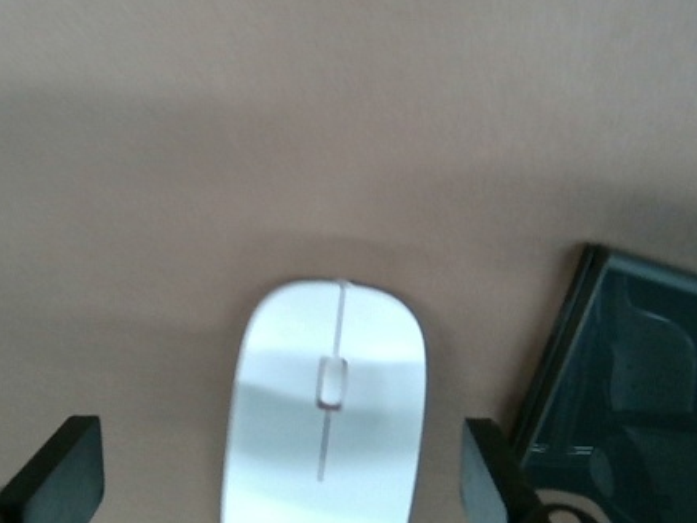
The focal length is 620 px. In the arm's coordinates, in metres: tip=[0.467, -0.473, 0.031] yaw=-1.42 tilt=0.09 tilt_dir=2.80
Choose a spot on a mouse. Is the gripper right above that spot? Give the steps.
Mouse: at (324, 432)
Spot straight below the gripper: (288, 425)
Offset right in the picture ≈ 0.011 m
Offset up in the picture ≈ -0.002 m
Picture right, in the arm's axes = (cos(yaw), sin(yaw)) = (cos(-1.42), sin(-1.42)) = (0.150, -0.989)
Picture up, in the arm's axes = (-sin(yaw), cos(yaw)) = (0.989, 0.150)
Move = offset right · picture right + offset up · picture up = 0.011 · (0.150, -0.989) + (-0.002) · (0.989, 0.150) = (0.000, -0.011) m
Goal = tip + move = (0.467, -0.473) + (0.000, -0.011) = (0.467, -0.484) m
Length of the move = √(0.000² + (-0.011)²) = 0.011 m
Lined up (within 0.02 m)? 0.011 < 0.02, so yes
